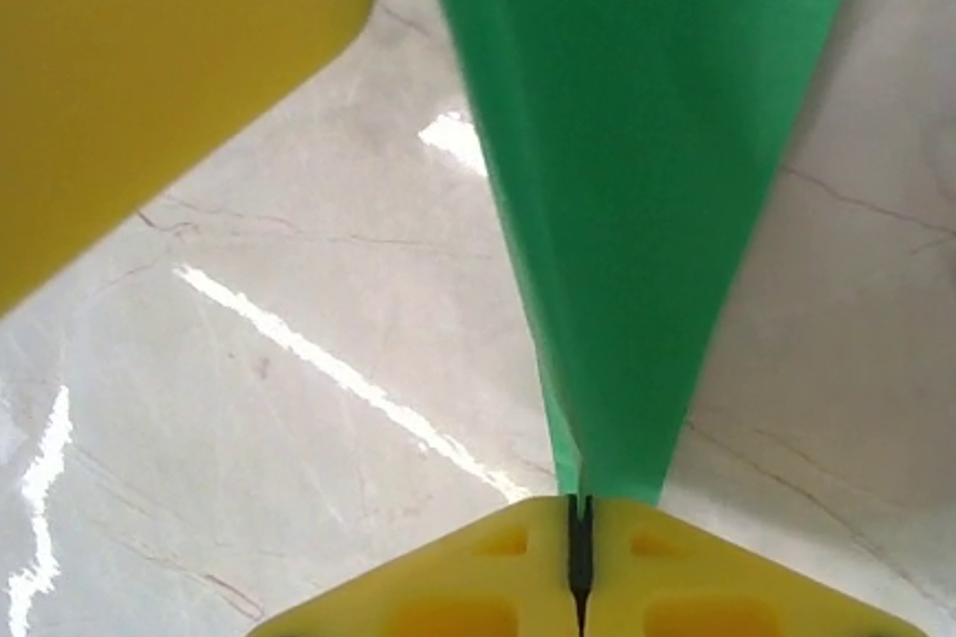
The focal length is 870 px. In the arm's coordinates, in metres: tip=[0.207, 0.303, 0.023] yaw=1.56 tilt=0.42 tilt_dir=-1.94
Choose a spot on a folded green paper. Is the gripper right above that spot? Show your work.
Folded green paper: at (635, 195)
Going straight down, the gripper lands at: (616, 492)
Gap right in the picture ~ 0.004 m
Gap up in the picture ~ 0.037 m
Picture right, in the arm's axes = (cos(yaw), sin(yaw)) = (cos(1.56), sin(1.56)) = (0.011, 1.000)
Picture up, in the arm's axes = (-sin(yaw), cos(yaw)) = (-1.000, 0.011)
Move = gap right * picture right + gap up * picture up = 0.004 * (0.011, 1.000) + 0.037 * (-1.000, 0.011) = (-0.037, 0.004) m
New position = tip + move = (0.207, 0.303) + (-0.037, 0.004) = (0.170, 0.307) m
Length of the move = sqrt((-0.037)**2 + 0.004**2) = 0.037 m
Lined up (within 0.02 m)? 0.037 >= 0.02, so no
